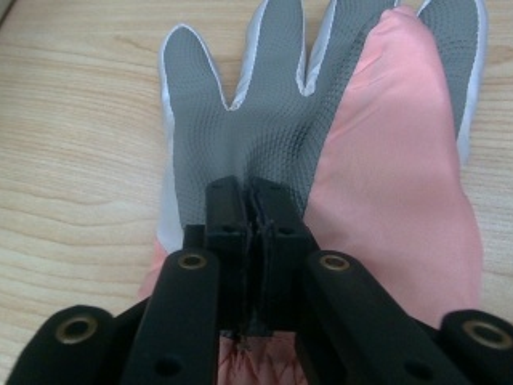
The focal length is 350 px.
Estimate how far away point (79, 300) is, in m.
0.137
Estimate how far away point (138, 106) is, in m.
0.171
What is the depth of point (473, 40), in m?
0.120
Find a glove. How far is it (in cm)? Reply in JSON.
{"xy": [342, 129], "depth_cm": 12.6}
